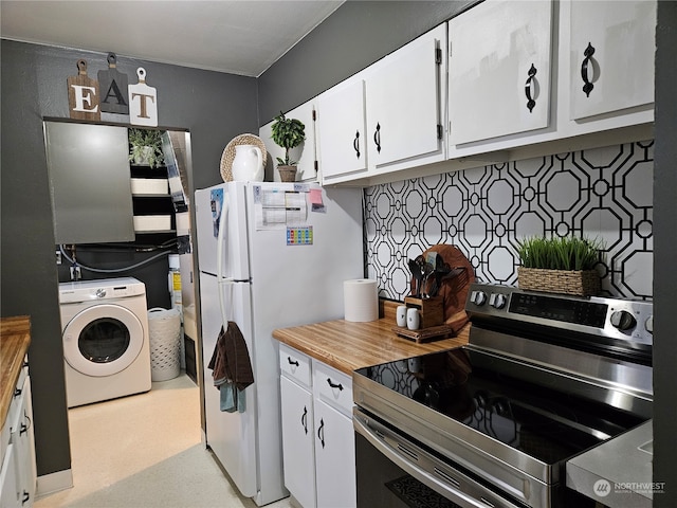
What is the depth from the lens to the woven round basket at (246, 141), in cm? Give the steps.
Edge pixels: (232, 138), (232, 180)
Actual size parallel to the image plane ≈ 25.2 cm
Size in the image = 180 - 138 = 42 px
Focal length ≈ 450 px
Depth = focal length * actual size / size in the image = 450 * 25.2 / 42 = 270.0 cm
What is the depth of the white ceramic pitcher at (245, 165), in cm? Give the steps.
Edge pixels: (247, 144), (247, 182)
Actual size parallel to the image plane ≈ 20.7 cm
Size in the image = 182 - 144 = 38 px
Depth = focal length * actual size / size in the image = 450 * 20.7 / 38 = 245.1 cm
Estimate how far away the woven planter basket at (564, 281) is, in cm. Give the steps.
Edge pixels: (517, 280), (600, 283)
Actual size parallel to the image plane ≈ 26.3 cm
Size in the image = sqrt((600 - 517)^2 + (283 - 280)^2) = 83 px
Depth = focal length * actual size / size in the image = 450 * 26.3 / 83 = 142.6 cm
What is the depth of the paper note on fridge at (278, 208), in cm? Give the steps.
Edge pixels: (254, 208), (308, 208)
Actual size parallel to the image plane ≈ 27.1 cm
Size in the image = 308 - 254 = 54 px
Depth = focal length * actual size / size in the image = 450 * 27.1 / 54 = 225.8 cm
